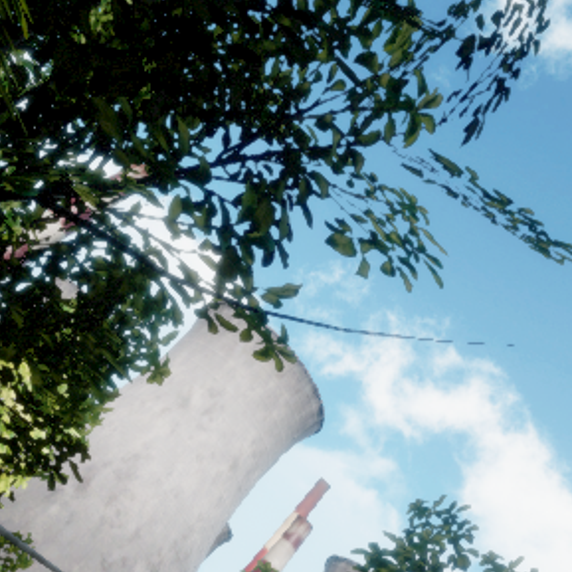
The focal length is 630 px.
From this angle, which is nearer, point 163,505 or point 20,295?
point 20,295

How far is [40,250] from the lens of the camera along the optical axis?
25.9 feet

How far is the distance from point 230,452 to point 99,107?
81258 mm

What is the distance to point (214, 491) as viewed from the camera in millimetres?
80184

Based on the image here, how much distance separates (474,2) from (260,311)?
2.34 meters

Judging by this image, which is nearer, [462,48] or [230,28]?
[462,48]

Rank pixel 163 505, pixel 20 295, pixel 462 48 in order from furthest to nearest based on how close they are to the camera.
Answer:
pixel 163 505 > pixel 20 295 > pixel 462 48

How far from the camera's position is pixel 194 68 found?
6.93 m

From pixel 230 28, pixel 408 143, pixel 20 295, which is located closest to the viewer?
pixel 408 143

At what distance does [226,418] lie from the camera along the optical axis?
82.4 m

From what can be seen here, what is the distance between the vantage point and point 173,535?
75277mm

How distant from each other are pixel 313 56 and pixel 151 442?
77862 millimetres

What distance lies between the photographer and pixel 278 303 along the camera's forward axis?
3715 mm

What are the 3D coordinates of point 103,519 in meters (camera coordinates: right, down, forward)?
(-19.00, 23.81, 70.70)

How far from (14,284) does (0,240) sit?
486 mm

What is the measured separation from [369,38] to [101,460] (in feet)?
252

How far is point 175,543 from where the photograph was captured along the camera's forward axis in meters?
75.4

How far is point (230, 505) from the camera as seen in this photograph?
8360 cm

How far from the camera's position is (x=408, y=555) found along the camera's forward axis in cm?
903

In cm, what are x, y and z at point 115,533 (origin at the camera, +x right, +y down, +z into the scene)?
(-1772, 2521, 7073)

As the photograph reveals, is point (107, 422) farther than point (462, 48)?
Yes

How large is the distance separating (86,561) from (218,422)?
68.5ft

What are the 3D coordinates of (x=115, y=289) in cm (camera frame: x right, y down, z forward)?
(-123, 0, 466)
